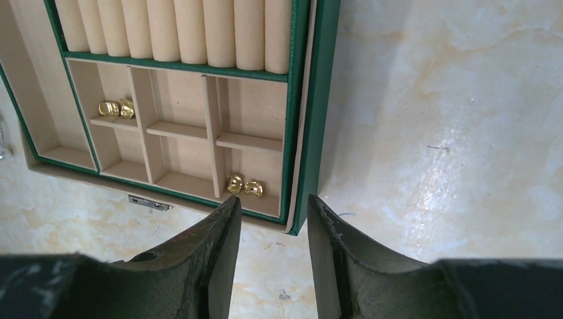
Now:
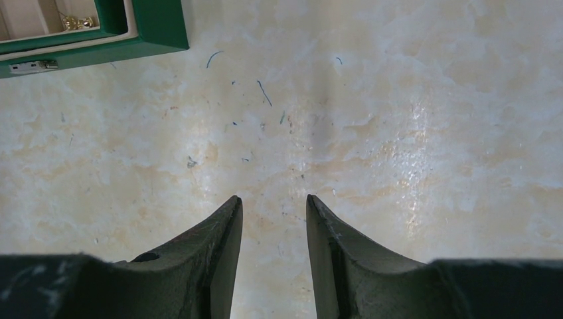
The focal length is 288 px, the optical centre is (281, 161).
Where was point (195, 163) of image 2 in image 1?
[288, 297]
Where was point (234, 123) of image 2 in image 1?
hidden
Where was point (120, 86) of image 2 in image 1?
hidden
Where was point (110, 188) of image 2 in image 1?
hidden
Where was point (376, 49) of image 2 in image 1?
hidden
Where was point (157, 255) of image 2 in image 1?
on the gripper
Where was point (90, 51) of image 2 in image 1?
hidden
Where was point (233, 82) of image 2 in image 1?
hidden
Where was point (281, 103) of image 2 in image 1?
hidden
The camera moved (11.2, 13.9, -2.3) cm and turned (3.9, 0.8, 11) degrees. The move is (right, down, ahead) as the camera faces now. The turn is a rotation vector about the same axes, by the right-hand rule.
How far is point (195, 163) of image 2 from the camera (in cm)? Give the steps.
In image 1: (288, 297)
Lens distortion: small
Without the rotation = (288, 297) rotated by (-3.9, -0.8, -11) degrees = (313, 318)
Disparity in y = 318 - 163 = 155 px
Pixels from centre = 318 - 161 = 157 px
Depth = (focal length × move down - pixels from centre × move ahead) / disparity = (288 × 13.9 - 157 × (-2.3)) / 155 = (4003.2 - (-361.1)) / 155 = 4364.3 / 155 = 28.2 cm
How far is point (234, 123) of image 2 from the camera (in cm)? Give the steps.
In image 1: hidden, so can't triangulate
Estimated depth ≈ 25.8 cm
